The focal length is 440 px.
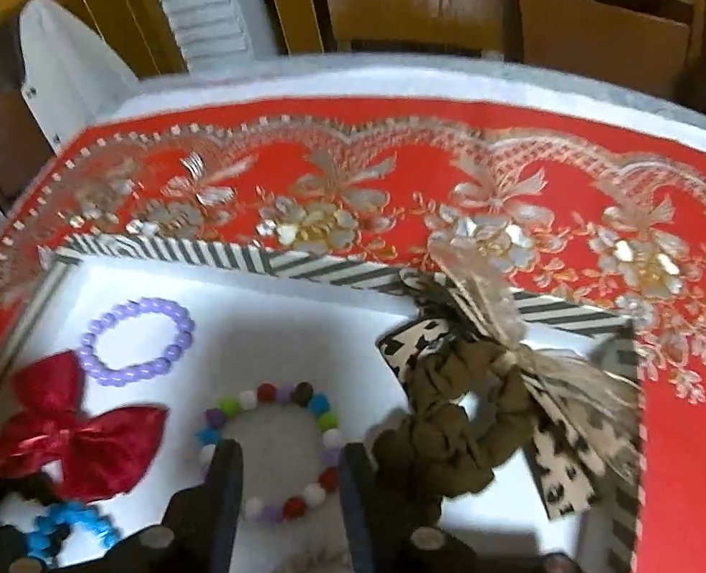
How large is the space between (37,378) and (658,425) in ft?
1.113

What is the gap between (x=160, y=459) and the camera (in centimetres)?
18.7

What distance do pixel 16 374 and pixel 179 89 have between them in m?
0.373

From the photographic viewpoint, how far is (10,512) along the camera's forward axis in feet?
0.549

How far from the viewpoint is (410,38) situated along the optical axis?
0.763m

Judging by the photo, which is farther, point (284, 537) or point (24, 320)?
point (24, 320)

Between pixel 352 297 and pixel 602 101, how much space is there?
0.341 metres

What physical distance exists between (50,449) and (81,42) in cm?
81.5

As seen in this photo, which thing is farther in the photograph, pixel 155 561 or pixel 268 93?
pixel 268 93

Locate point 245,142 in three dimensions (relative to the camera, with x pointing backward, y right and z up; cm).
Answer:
(-34.6, -8.6, 12.2)

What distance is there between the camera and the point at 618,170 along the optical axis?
0.951 feet

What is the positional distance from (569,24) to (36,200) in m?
0.812

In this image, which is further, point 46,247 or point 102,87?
point 102,87

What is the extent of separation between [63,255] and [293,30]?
2.740 ft

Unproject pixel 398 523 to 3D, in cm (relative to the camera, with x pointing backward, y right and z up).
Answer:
(-8.2, 1.1, -4.9)

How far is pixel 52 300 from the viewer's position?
237 mm

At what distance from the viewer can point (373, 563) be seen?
0.071 m

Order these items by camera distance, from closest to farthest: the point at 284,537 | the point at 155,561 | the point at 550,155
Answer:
the point at 155,561
the point at 284,537
the point at 550,155

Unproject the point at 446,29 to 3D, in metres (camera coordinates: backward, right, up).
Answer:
(-0.723, 0.194, 0.492)

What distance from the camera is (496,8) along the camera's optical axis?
2.155 ft

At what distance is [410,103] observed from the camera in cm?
35.8

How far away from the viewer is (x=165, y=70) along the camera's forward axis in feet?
3.151

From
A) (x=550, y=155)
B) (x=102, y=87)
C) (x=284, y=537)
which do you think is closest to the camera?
(x=284, y=537)
